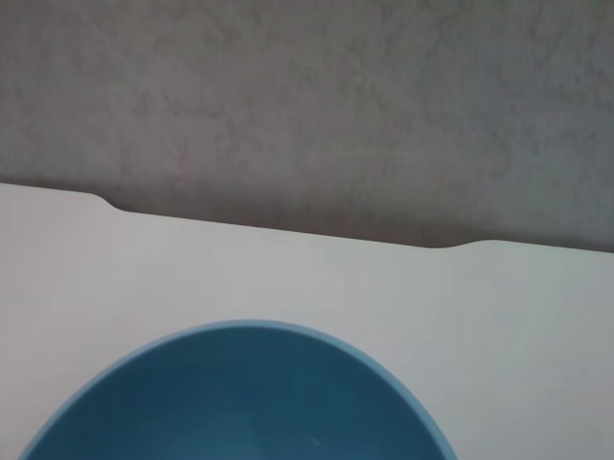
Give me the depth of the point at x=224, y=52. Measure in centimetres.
about 49.8 cm
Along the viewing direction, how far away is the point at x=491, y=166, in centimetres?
about 49.8 cm
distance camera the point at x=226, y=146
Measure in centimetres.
about 55.1 cm
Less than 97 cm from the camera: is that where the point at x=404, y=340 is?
yep
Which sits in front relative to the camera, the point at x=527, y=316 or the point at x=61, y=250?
the point at x=527, y=316
